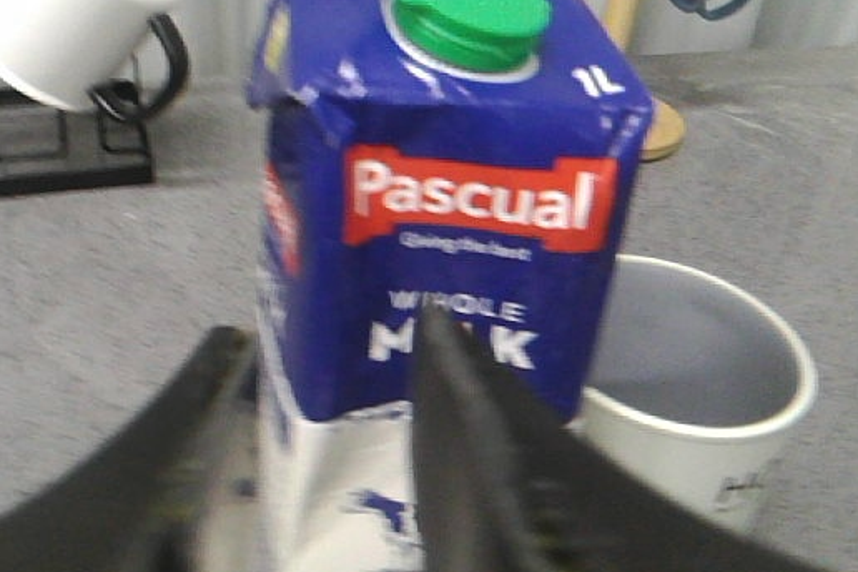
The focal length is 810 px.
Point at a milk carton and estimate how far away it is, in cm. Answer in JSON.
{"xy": [459, 117], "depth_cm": 15.7}
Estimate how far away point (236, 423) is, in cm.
9.3
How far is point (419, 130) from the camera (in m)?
0.16
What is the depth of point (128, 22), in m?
0.42
